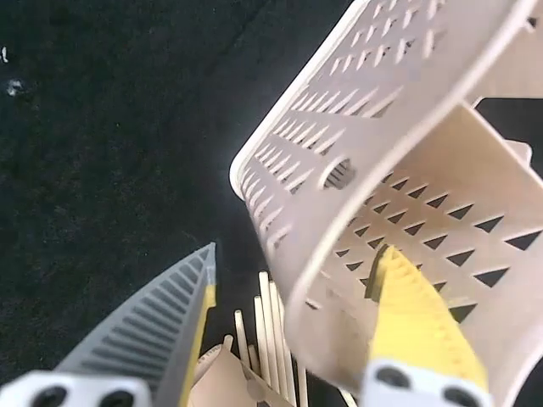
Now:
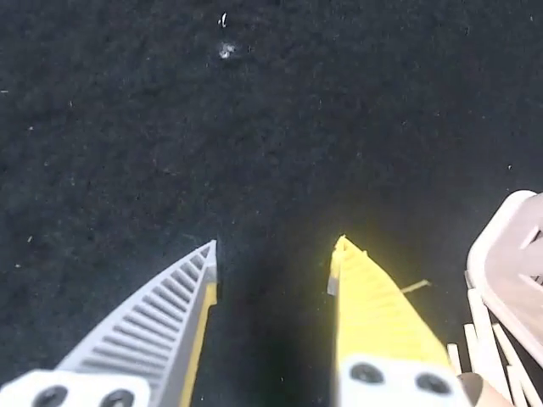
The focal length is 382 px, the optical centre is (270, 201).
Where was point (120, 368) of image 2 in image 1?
on the gripper
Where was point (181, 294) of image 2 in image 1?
on the gripper
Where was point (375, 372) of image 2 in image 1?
on the gripper
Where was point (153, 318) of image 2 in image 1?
on the gripper
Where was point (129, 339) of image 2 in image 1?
on the gripper
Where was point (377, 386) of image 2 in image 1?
on the gripper
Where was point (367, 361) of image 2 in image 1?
on the gripper
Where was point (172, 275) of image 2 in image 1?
on the gripper
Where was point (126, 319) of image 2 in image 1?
on the gripper
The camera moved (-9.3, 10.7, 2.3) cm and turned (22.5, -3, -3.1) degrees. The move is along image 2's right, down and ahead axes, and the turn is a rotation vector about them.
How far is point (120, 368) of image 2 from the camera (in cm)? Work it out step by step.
In image 1: it moves with the camera, so can't triangulate
Estimated depth ≈ 8.2 cm
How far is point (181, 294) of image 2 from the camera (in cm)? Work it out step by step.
In image 1: it moves with the camera, so can't triangulate
Estimated depth ≈ 10.8 cm
